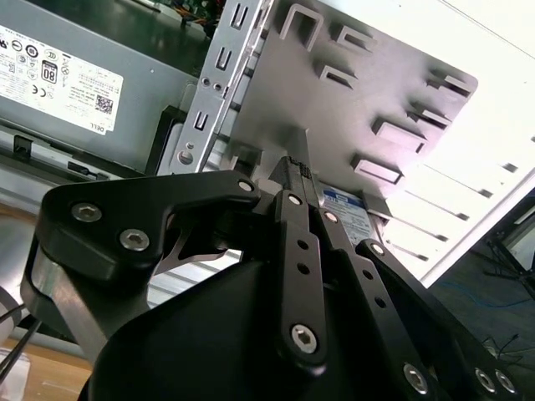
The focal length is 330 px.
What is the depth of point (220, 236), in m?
0.11
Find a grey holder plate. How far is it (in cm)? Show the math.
Position in the image: (376, 102)
Edges: (254, 71), (425, 154)
Size in pixels = sqrt((425 - 254)**2 + (154 - 71)**2) = 190 px
Real size ~ 21.1 cm
Distance from the camera = focal length * real size / size in pixels = 330 * 21.1 / 190 = 36.6 cm
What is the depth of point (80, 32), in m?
0.18
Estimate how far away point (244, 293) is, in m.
0.08
